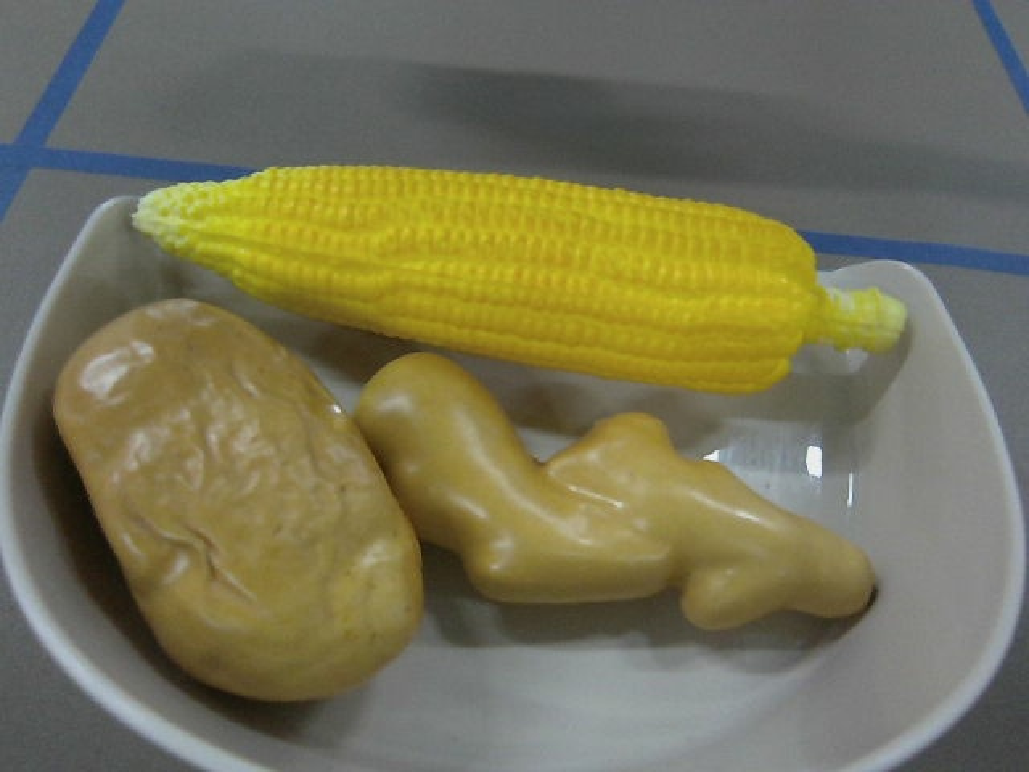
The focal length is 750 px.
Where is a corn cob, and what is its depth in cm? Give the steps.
Pixel: (605, 282)
Edge pixels: (136, 210), (902, 327)
Size in pixels = sqrt((902 - 136)^2 + (327 - 210)^2) = 775 px
Real size: about 19.9 cm
Distance from the camera = focal length * real size / size in pixels = 750 * 19.9 / 775 = 19.3 cm
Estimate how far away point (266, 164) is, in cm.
26.0
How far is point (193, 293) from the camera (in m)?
0.21
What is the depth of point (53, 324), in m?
0.16
